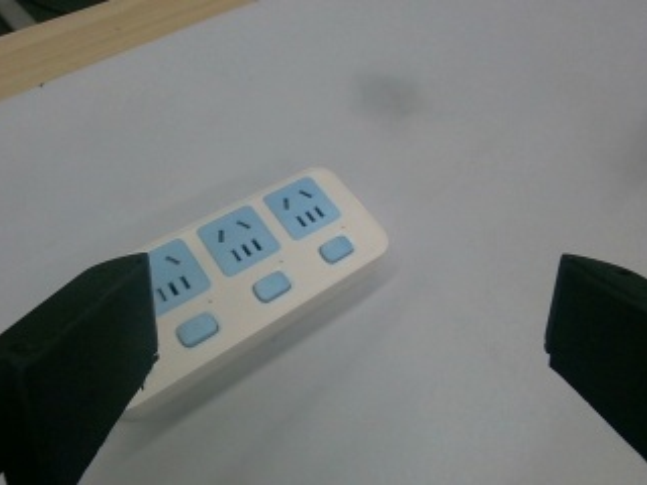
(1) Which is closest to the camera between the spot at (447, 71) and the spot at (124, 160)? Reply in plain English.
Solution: The spot at (124, 160), by the look of it.
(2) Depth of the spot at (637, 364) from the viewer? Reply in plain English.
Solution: Looks like 73 mm.
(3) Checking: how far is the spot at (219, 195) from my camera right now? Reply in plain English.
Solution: I'd say 283 mm.
